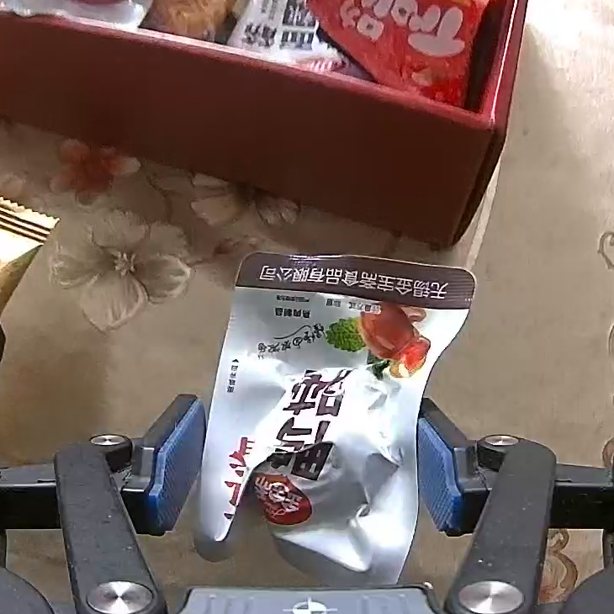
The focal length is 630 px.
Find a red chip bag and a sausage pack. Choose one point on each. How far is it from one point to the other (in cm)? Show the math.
Red chip bag: pixel (405, 13), depth ≈ 22.4 cm
Sausage pack: pixel (331, 346), depth ≈ 14.0 cm
Gap across the image ≈ 12.0 cm
Depth gap = 22.4 - 14.0 = 8.4 cm
Distance = sqrt(gap across the image^2 + depth gap^2) = sqrt(12.0^2 + 8.4^2) = 14.6 cm
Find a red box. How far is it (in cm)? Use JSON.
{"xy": [383, 156], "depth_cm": 19.7}
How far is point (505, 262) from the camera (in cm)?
22.9
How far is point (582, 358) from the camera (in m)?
0.211
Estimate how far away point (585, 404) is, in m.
0.203
